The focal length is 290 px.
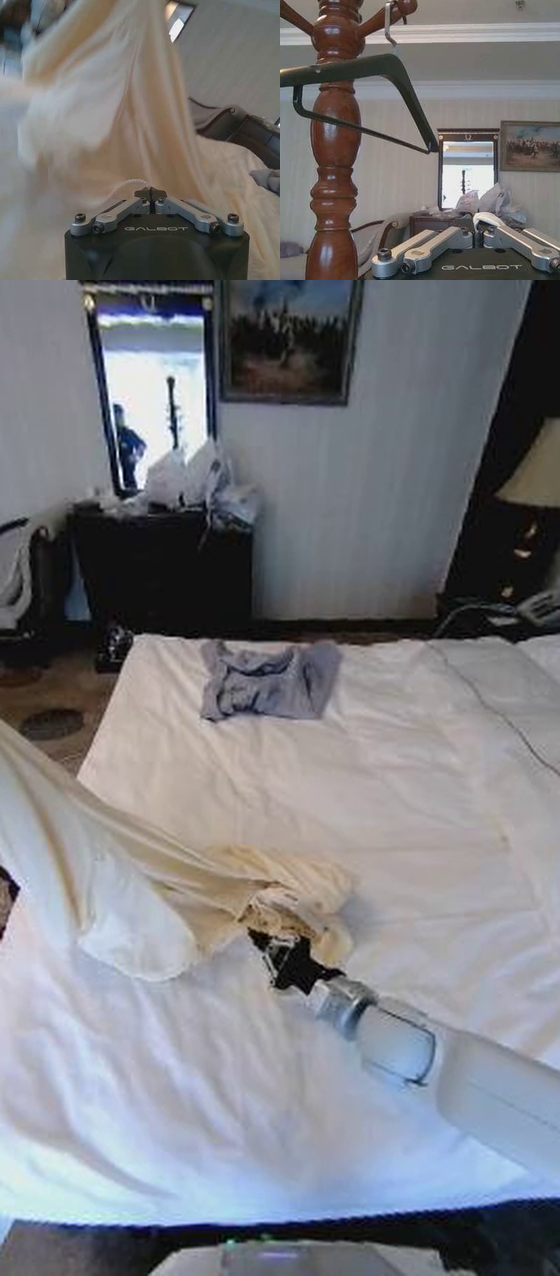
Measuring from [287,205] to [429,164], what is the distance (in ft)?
5.938

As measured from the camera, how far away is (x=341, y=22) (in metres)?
0.529

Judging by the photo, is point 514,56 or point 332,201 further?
point 514,56

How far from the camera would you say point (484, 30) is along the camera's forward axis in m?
2.668

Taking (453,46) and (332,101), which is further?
(453,46)

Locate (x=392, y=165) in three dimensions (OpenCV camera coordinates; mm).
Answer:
(-330, 317, 3631)

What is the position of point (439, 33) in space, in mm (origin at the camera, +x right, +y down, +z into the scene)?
(187, -969, 2737)

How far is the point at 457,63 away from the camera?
10.373ft

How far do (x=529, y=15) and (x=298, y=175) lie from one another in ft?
10.343

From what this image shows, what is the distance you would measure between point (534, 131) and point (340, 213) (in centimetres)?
327.9

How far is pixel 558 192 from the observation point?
10.579 feet

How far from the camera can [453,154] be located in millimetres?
3489

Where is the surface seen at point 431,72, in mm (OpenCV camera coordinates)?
(140, -776, 3415)

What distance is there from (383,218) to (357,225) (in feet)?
1.037

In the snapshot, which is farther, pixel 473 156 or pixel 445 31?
pixel 473 156

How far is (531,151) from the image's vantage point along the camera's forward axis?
3364 millimetres

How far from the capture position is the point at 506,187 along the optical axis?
10.966 ft

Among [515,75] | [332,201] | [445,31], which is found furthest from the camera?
[515,75]

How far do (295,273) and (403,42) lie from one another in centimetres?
238.7

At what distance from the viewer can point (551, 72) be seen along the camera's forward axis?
3.202m

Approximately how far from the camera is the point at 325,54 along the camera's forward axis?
0.526m

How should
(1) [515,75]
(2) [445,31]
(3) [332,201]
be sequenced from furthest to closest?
(1) [515,75], (2) [445,31], (3) [332,201]

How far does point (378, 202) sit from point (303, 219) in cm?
93.6
